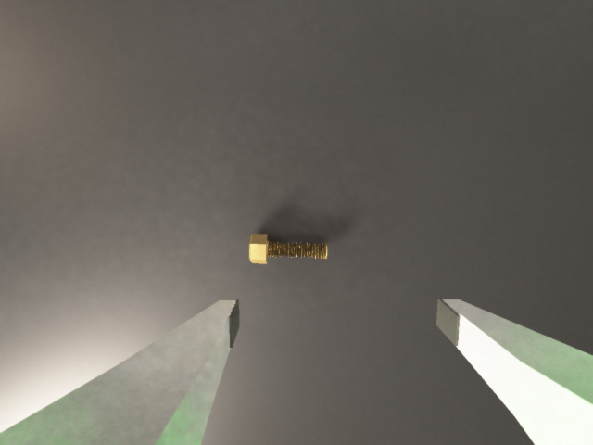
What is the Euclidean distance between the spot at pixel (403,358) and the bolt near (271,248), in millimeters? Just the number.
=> 90
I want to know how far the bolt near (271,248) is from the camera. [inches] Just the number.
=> 6.9
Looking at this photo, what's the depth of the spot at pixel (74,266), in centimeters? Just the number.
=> 18.5
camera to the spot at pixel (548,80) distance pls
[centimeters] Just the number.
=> 17.1
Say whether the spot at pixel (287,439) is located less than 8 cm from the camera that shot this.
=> no
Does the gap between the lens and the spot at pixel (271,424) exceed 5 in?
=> yes
